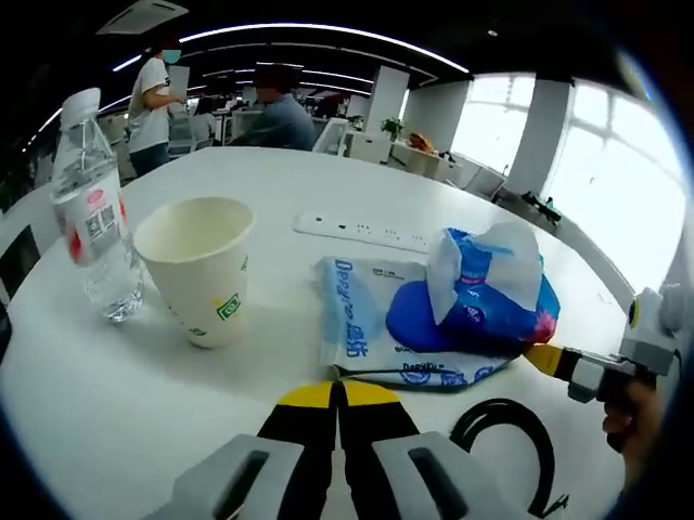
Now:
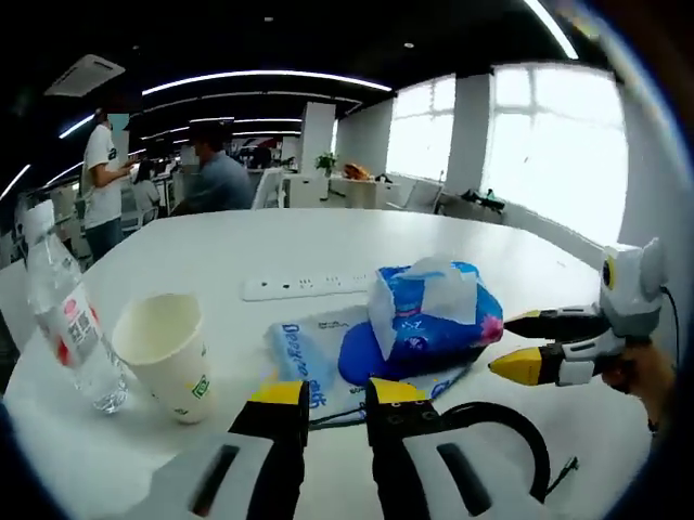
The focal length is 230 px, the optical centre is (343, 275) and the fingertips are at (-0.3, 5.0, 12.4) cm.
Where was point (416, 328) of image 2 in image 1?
[477, 299]
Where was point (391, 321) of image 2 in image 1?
[453, 283]
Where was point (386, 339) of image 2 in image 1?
[442, 303]
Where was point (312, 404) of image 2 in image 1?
[352, 353]
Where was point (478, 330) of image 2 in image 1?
[533, 323]
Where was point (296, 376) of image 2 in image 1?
[342, 319]
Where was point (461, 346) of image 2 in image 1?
[512, 335]
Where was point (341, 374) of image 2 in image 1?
[388, 328]
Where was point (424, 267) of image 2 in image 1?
[494, 238]
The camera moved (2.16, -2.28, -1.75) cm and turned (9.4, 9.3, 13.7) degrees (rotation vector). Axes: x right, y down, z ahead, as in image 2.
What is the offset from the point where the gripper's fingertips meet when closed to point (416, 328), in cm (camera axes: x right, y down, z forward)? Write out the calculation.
Same point in image 1: (477, 299)
Lens distortion: too large to triangulate
Estimated depth ≈ 18.3 cm
Right of the camera ≈ 6.2 cm
Down from the camera ≈ 4.5 cm
From the fingertips = (right, down, depth) - fingertips = (6.2, 4.5, 18.3) - (-0.3, 5.0, 12.4) = (6.5, -0.5, 5.9) cm
Between the fingers? no
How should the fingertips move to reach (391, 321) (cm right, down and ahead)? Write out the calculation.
Same point in image 1: (453, 283)
Lens distortion: too large to triangulate
Estimated depth ≈ 19.3 cm
Right of the camera = (x - centre x) × depth / focal length = (391 - 343) × 19.3 / 230 = 4.0 cm
Down from the camera = (y - centre y) × depth / focal length = (321 - 275) × 19.3 / 230 = 3.9 cm
From the fingertips = (right, down, depth) - fingertips = (4.0, 3.9, 19.3) - (-0.3, 5.0, 12.4) = (4.3, -1.1, 6.9) cm
Between the fingers? no
